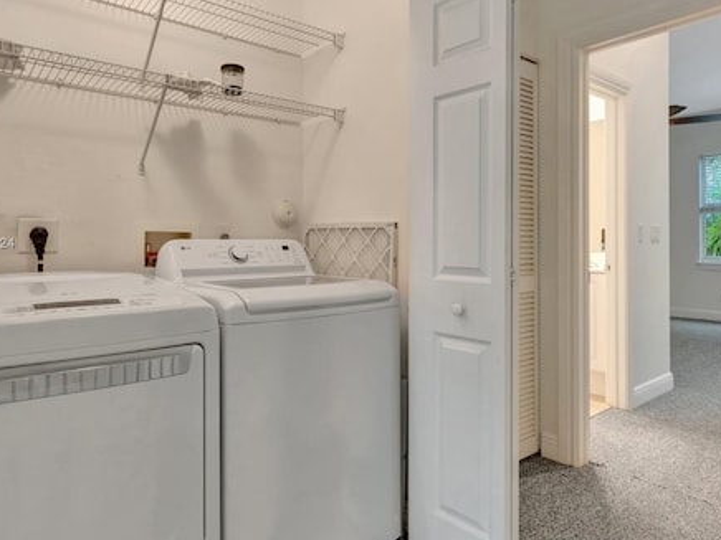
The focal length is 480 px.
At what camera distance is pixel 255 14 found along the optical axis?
2.16m

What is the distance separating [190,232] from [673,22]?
212 cm

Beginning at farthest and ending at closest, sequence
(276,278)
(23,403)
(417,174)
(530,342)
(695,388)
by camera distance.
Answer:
(695,388), (530,342), (276,278), (417,174), (23,403)

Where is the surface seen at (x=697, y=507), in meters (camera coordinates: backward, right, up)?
(-2.00, 1.31, -0.92)

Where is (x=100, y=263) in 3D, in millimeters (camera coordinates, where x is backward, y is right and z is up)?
(-1775, -1006, 27)

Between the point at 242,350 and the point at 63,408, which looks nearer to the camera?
the point at 63,408

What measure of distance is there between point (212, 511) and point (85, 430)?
0.40 meters

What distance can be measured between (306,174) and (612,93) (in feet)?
6.34

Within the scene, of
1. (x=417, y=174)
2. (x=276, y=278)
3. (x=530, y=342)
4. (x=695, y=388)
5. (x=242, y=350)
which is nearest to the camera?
(x=242, y=350)

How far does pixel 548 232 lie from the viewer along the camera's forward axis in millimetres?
2298

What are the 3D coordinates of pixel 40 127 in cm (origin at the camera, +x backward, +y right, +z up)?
(-162, -115, 51)

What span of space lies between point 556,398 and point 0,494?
2157 mm

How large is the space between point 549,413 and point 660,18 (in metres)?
1.76

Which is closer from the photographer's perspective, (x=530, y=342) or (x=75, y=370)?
(x=75, y=370)

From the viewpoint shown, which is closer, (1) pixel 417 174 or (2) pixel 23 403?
(2) pixel 23 403

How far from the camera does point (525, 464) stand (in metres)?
2.30

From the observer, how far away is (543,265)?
233 centimetres

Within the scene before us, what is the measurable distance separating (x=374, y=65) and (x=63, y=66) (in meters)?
1.19

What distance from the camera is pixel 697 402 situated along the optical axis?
323 centimetres

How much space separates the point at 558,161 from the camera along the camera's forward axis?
2233 mm

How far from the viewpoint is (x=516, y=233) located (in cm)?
137

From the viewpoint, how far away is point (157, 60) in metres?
1.90

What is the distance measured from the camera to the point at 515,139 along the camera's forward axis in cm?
134
